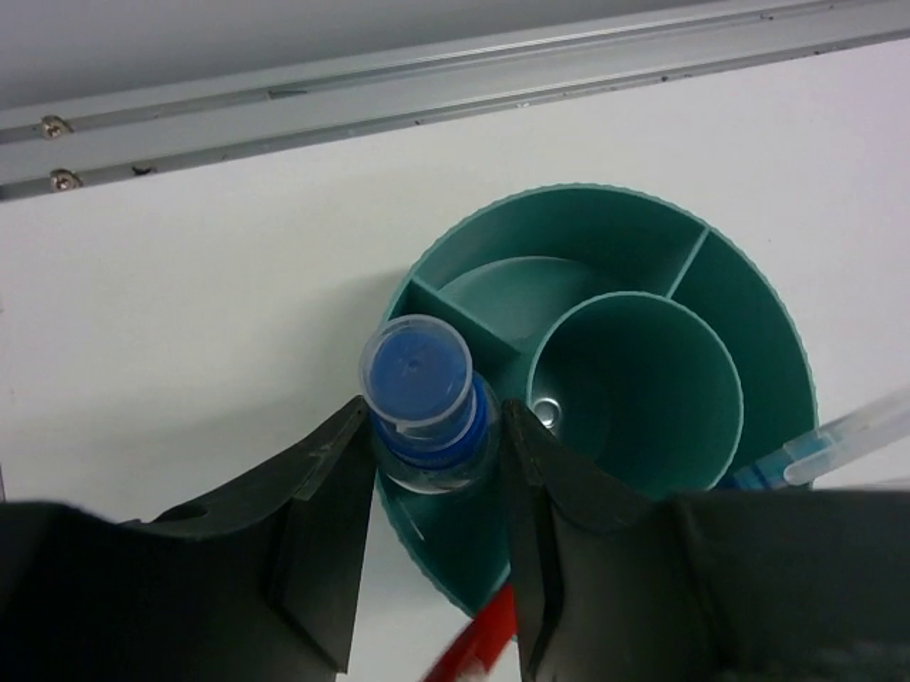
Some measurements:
Query: In comparison to the bottle at 415,372, how is the round inner tube at 636,372 placed relative to the camera: farther or closer?
[a] farther [b] closer
Result: a
Query: If the round inner tube at 636,372 stays put, which way does the blue pen at 853,434 go to reach it, right or left?
[a] right [b] left
Result: b
Query: Determine if the bottle at 415,372 sits right or left of the round inner tube at 636,372 in the picture.
[a] right [b] left
Result: b
Query: Relative to the round inner tube at 636,372, how far left/right, up/down and forward/back is the red pen at 477,652, using the camera's directions?
[a] left by 5.8 cm / up by 6.7 cm / back by 5.7 cm [b] left by 5.8 cm / down by 6.7 cm / back by 5.7 cm [c] right by 5.8 cm / down by 6.7 cm / back by 5.7 cm [d] right by 5.8 cm / up by 6.7 cm / back by 5.7 cm
Result: b
Query: The red pen at 477,652 remains still. In the picture, must the blue pen at 853,434 travel down or up to get to it?
[a] down [b] up
Result: a
